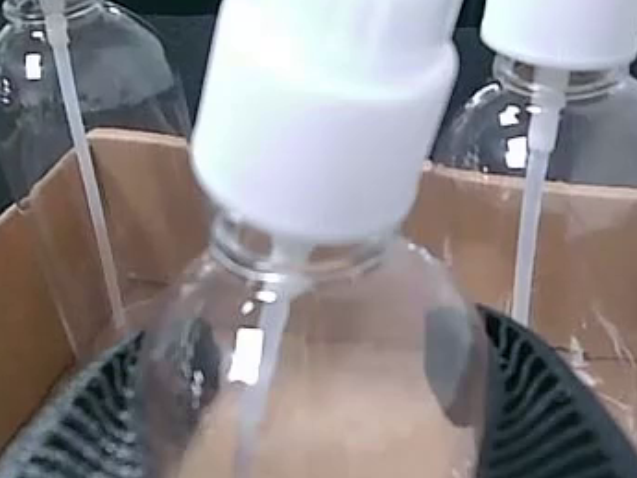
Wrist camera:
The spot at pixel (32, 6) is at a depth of 15.6 cm.
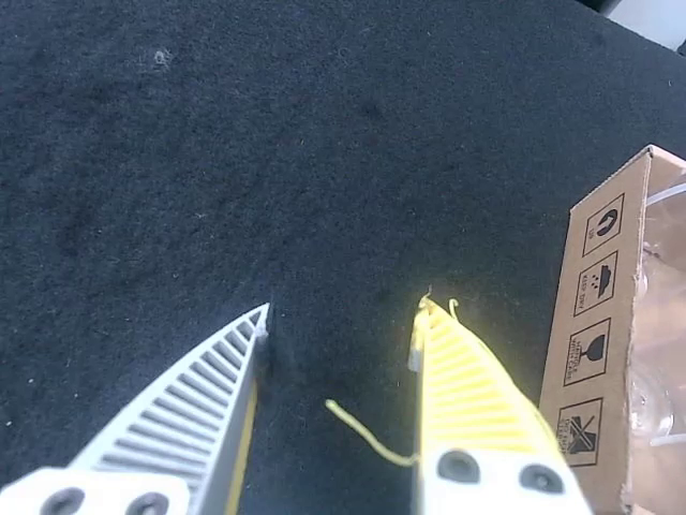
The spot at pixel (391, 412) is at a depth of 18.3 cm.
